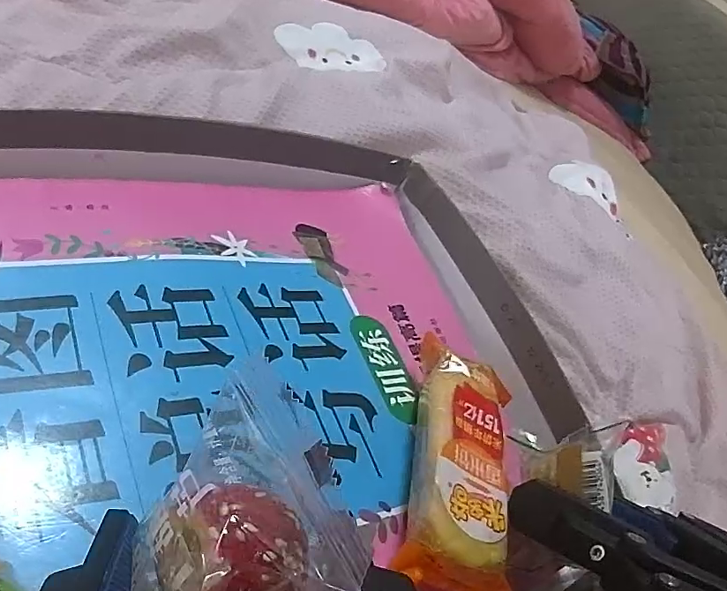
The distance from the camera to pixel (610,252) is 40 cm.
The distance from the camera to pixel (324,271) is 24 cm.
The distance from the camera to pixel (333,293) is 23 cm.
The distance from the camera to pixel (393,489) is 18 cm.
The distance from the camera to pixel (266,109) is 29 cm.
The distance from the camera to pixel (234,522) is 9 cm.
